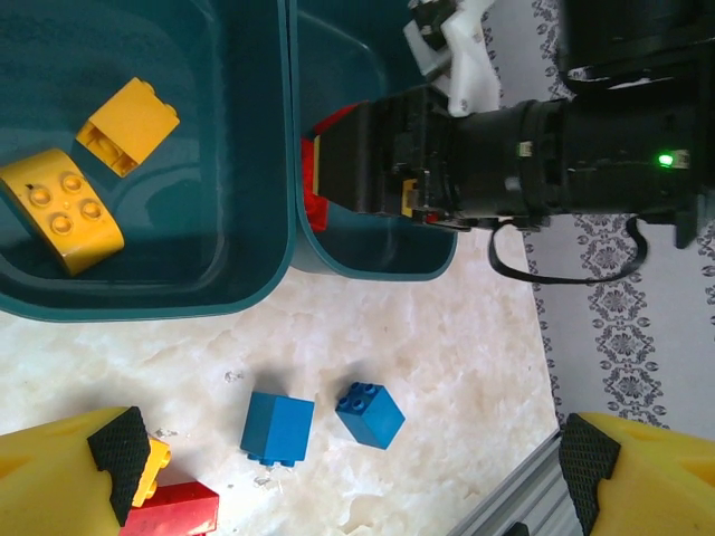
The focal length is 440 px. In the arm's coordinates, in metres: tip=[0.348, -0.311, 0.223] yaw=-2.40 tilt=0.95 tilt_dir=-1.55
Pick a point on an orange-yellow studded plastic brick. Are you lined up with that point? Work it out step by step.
Orange-yellow studded plastic brick: at (46, 183)
Spot straight below the gripper: (98, 385)
Offset right in the picture ≈ -0.041 m
Offset up in the picture ≈ 0.101 m
Picture right, in the arm's axes = (cos(yaw), sin(yaw)) = (cos(-2.40), sin(-2.40)) = (-0.737, -0.675)
Picture up, in the arm's axes = (-sin(yaw), cos(yaw)) = (0.675, -0.737)
Move = offset right · picture right + offset up · picture up = -0.041 · (-0.737, -0.675) + 0.101 · (0.675, -0.737) = (0.098, -0.047) m
Target = tip + move = (0.348, -0.311) + (0.098, -0.047) = (0.446, -0.358) m
Distance to move = √(0.098² + (-0.047)²) = 0.109 m
Lined up (within 0.02 m)? 0.109 ≥ 0.02, so no
